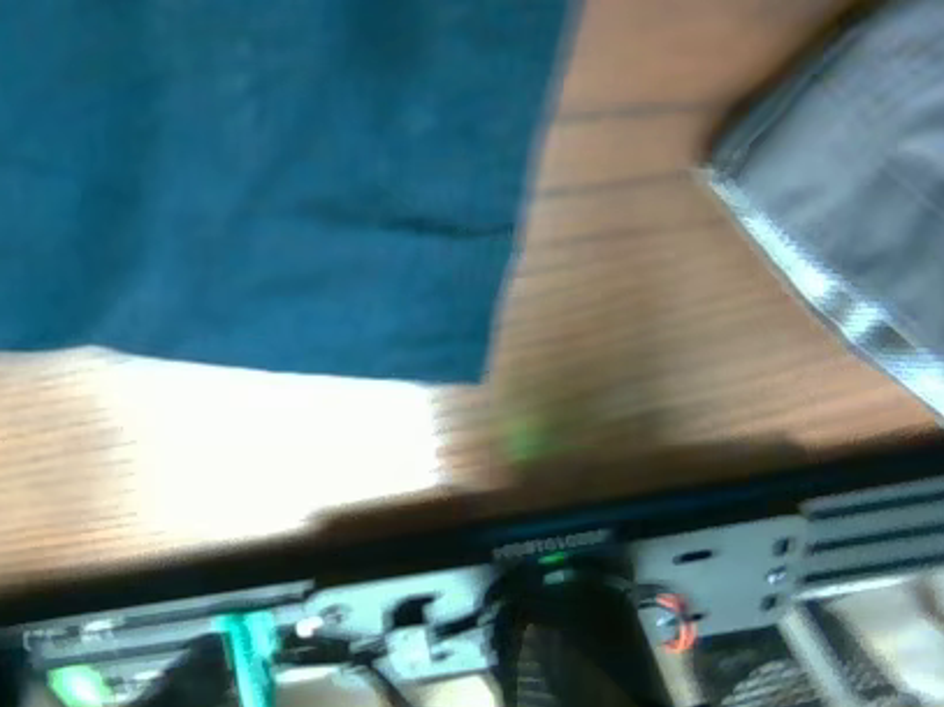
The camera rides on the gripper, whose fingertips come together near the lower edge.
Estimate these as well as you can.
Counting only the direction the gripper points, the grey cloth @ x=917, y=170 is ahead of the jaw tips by 15 cm.
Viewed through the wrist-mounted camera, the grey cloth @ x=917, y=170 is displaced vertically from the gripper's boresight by 5 cm up.
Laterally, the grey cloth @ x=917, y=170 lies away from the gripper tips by 15 cm right.
